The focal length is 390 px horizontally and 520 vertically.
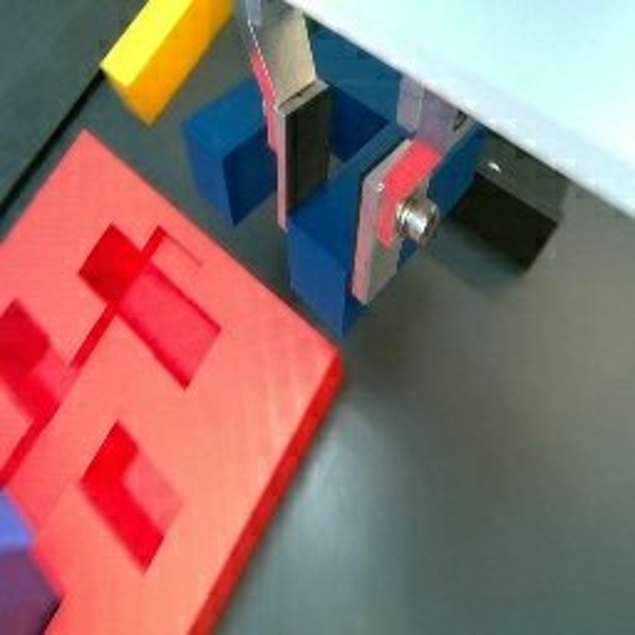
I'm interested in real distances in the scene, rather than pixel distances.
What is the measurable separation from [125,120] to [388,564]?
353mm

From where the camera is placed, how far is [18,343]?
0.896 feet

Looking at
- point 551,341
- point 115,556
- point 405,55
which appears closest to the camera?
point 405,55

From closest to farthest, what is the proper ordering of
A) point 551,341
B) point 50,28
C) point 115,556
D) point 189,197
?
point 115,556, point 551,341, point 189,197, point 50,28

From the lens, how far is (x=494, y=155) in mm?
284

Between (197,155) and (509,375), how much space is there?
0.21m

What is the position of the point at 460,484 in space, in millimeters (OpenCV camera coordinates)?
(93, 76, 238)

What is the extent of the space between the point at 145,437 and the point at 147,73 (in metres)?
0.23

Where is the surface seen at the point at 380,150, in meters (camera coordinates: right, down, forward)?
(0.032, -0.058, 0.176)

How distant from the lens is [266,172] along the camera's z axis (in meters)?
0.20

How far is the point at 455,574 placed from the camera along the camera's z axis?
22.7 cm

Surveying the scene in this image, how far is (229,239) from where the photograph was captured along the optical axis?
30.6 centimetres

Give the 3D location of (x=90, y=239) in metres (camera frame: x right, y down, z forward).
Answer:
(-0.148, -0.041, 0.260)

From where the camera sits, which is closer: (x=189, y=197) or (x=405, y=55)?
(x=405, y=55)

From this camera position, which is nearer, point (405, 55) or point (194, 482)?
point (405, 55)

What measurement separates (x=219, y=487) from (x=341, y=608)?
0.10m

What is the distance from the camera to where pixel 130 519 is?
0.761 feet

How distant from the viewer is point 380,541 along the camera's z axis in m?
0.24

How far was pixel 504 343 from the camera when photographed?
255 mm

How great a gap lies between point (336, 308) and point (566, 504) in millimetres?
179

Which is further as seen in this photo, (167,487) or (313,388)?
(167,487)

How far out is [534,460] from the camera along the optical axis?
9.27 inches

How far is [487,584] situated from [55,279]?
1.002 ft
